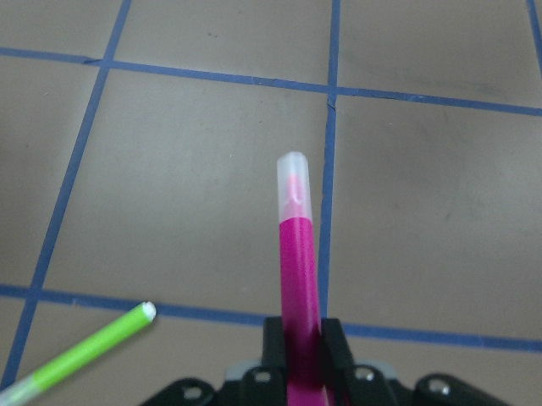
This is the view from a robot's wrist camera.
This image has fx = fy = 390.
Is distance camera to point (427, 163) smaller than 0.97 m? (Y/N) Y
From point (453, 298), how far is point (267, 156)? 0.211 m
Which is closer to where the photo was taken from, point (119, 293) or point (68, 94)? point (119, 293)
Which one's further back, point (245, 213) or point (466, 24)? point (466, 24)
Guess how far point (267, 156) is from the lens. 0.383 m
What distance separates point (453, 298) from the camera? 0.341 m
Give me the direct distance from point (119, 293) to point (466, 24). 0.472 m
